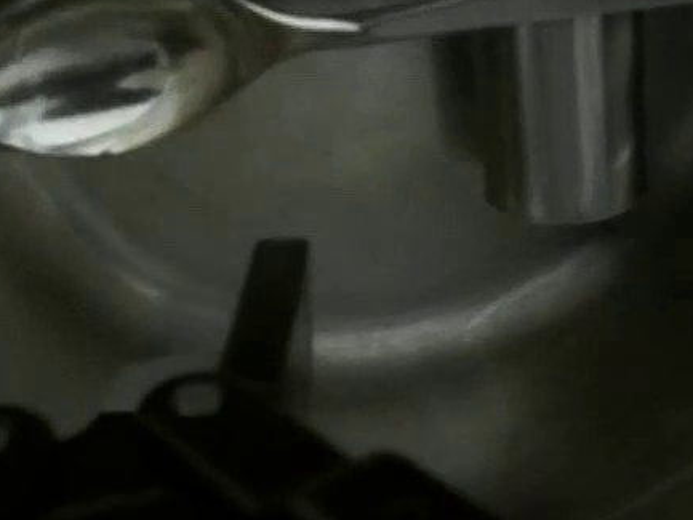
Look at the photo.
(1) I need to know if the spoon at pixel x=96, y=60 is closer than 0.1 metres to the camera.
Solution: No
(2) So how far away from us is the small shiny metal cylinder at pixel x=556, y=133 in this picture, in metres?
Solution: 0.216
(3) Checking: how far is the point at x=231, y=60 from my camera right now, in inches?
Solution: 8.1
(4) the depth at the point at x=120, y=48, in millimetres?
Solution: 195
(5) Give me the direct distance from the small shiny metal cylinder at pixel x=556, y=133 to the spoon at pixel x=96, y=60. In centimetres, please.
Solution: 8.4
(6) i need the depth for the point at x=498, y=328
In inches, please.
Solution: 10.0
